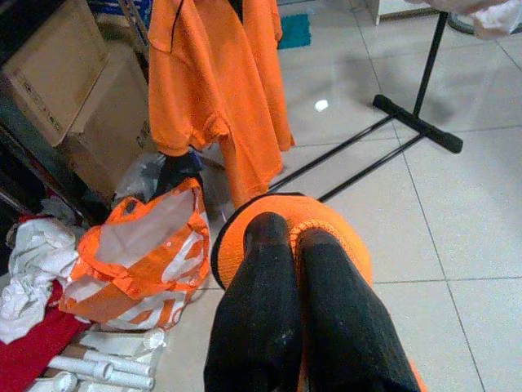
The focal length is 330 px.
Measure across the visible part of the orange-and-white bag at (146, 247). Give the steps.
True size ≈ 32.2 cm
Edge pixels: (120, 328), (164, 194)
Size in pixels = √((164 - 120)² + (328 - 194)²) = 141 px
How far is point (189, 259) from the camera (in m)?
0.76
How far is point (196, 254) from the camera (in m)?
0.78
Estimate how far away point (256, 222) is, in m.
0.09
